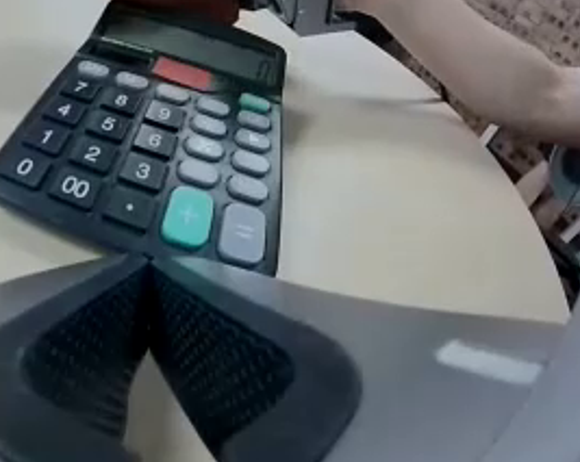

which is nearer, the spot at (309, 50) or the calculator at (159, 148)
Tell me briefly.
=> That's the calculator at (159, 148).
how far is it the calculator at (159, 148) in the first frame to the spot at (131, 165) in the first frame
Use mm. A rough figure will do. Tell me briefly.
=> About 18 millimeters, straight-line.
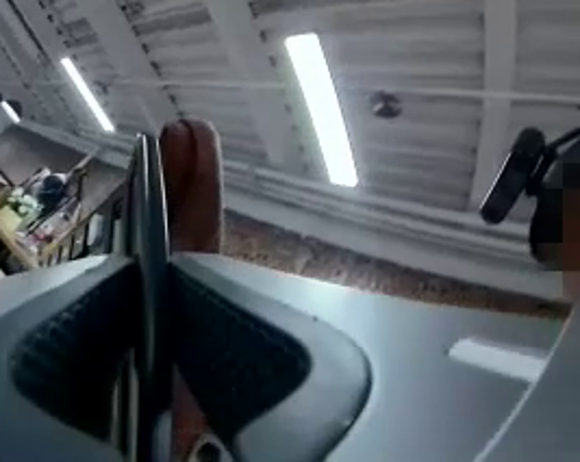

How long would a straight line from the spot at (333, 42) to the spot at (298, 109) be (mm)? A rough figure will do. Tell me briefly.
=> 808 millimeters
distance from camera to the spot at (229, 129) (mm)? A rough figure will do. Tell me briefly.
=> Maybe 3693 millimeters.
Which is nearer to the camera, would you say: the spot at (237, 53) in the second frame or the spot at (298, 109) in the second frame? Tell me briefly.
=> the spot at (237, 53) in the second frame
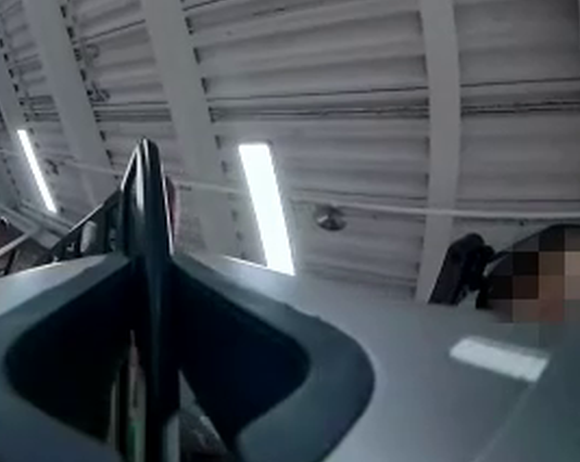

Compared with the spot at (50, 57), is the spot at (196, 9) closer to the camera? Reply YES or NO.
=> YES
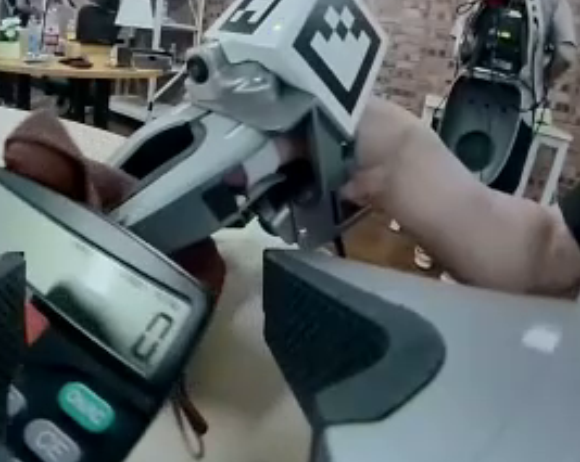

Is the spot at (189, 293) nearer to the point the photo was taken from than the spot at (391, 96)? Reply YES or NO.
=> YES
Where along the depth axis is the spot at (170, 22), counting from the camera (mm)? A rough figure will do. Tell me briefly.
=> It's roughly 2325 millimeters from the lens.
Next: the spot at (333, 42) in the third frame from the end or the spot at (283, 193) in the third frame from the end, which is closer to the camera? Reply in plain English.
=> The spot at (333, 42) in the third frame from the end, I think.
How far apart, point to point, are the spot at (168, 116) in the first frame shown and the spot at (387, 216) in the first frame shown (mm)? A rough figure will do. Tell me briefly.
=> The distance is about 142 millimeters.
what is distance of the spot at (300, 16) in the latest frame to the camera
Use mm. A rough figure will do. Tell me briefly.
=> Estimated at 129 millimeters.
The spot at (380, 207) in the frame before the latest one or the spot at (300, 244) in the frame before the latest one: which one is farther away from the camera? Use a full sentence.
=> The spot at (300, 244) in the frame before the latest one is farther.
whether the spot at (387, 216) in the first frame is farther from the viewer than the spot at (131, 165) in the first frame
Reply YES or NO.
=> YES
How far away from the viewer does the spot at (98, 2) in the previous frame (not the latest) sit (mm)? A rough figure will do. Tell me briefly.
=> I'd estimate 2165 millimeters.
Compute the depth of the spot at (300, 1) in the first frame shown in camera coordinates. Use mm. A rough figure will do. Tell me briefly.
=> About 199 millimeters.
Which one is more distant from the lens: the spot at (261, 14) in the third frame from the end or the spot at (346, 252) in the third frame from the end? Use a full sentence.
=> The spot at (346, 252) in the third frame from the end is the more distant one.
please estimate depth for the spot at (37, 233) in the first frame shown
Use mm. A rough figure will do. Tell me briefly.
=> That's 103 millimeters.
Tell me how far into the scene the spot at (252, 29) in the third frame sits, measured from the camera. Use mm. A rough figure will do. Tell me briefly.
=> About 2038 millimeters.
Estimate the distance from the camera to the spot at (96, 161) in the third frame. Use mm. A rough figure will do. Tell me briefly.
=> It's roughly 3357 millimeters from the lens.
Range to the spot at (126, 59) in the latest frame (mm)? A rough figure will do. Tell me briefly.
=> Roughly 1177 millimeters.
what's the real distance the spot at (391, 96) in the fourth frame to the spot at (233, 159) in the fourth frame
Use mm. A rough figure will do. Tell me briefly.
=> Around 2584 millimeters, point to point.
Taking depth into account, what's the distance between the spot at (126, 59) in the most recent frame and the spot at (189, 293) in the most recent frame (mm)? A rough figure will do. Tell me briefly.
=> ~1463 millimeters
